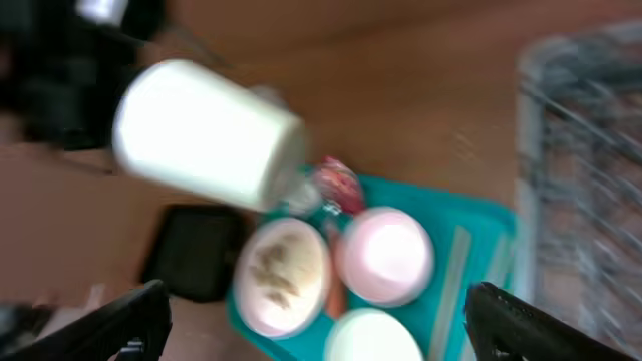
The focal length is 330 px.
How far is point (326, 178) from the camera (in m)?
0.537
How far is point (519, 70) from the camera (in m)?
0.464
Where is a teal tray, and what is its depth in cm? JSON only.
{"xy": [444, 211], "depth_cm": 43.8}
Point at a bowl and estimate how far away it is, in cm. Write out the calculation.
Pixel: (388, 251)
Opposite edges: (387, 208), (387, 306)
Size in the image = 306 - 208 = 98 px
Physical size ~ 12.3 cm
Distance = focal length * physical size / size in the image = 330 * 12.3 / 98 = 41.4 cm
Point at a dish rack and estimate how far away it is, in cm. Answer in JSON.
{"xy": [578, 272], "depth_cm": 32.9}
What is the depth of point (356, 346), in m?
0.412
